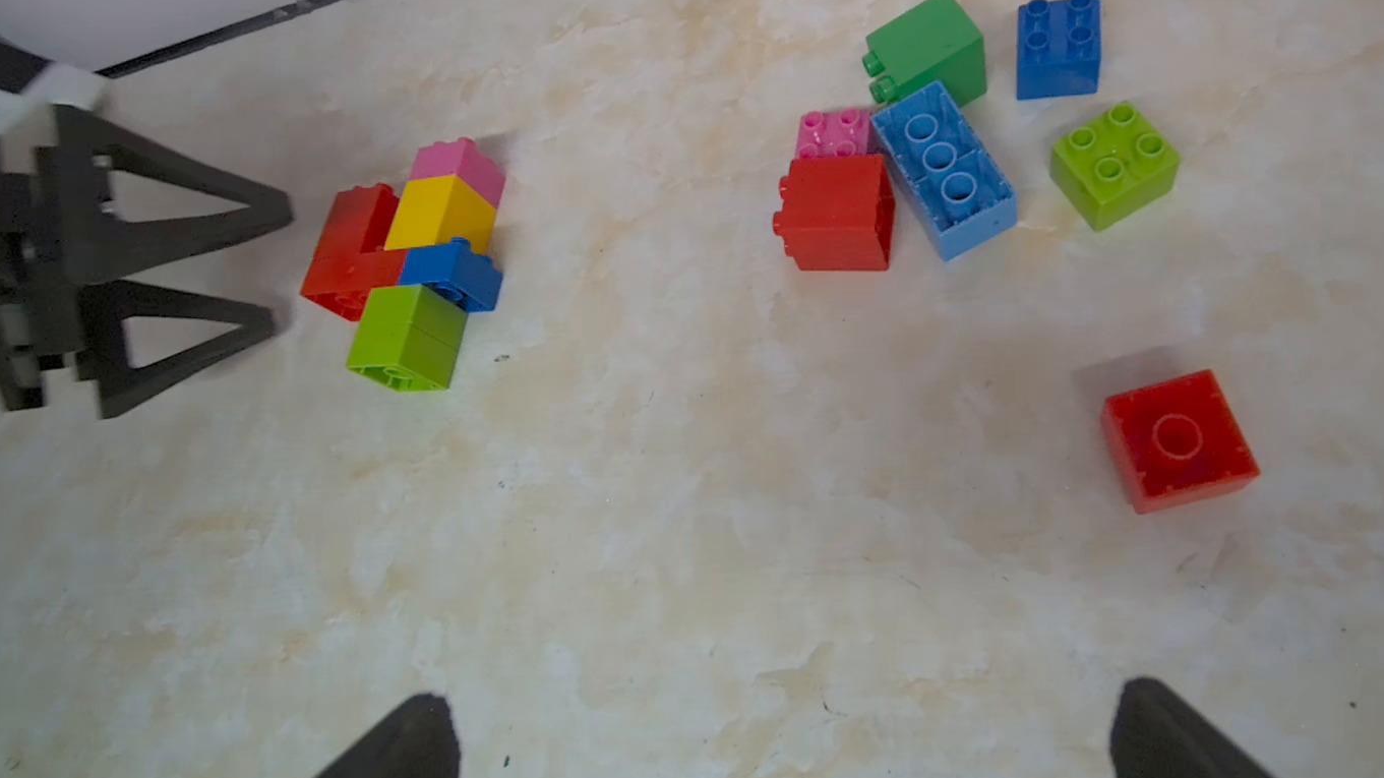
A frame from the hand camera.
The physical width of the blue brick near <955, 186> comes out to 3.5 cm.
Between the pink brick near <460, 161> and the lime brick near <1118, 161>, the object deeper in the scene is the pink brick.
